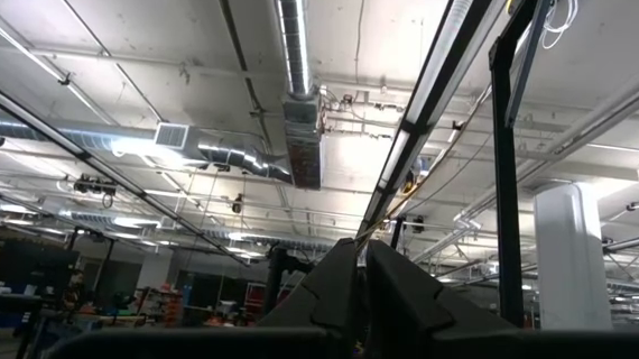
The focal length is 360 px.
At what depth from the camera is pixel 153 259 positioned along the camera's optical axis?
4948mm

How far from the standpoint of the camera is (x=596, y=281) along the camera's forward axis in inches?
119.40

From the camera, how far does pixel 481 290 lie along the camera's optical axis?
4.650 m

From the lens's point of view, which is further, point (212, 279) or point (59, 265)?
point (212, 279)

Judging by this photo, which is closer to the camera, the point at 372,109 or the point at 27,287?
the point at 372,109

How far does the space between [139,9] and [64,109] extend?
180.7 cm

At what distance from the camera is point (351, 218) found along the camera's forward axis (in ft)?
16.454

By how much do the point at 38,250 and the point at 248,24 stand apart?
337.0cm

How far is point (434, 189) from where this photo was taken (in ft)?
12.909

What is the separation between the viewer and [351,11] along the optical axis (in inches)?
87.12

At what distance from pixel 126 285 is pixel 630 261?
6.629m

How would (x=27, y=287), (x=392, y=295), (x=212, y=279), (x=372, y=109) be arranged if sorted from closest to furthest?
1. (x=392, y=295)
2. (x=372, y=109)
3. (x=27, y=287)
4. (x=212, y=279)

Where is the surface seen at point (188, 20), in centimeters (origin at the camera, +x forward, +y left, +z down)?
(245.6, 86.6, -105.2)

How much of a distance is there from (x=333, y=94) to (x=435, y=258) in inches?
122.32

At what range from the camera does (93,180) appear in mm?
5009

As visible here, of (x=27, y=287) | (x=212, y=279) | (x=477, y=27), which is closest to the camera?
(x=477, y=27)

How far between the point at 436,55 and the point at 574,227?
255.4cm

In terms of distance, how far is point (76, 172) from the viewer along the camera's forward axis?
4889 millimetres

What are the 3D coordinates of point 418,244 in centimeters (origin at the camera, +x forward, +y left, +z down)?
(497.5, -137.8, 89.6)

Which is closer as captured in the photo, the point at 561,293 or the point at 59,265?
the point at 561,293

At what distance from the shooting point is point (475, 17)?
1.444 metres

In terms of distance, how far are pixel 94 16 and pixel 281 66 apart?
1302mm

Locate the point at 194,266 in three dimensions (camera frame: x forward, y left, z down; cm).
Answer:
(498.6, 171.3, 119.5)
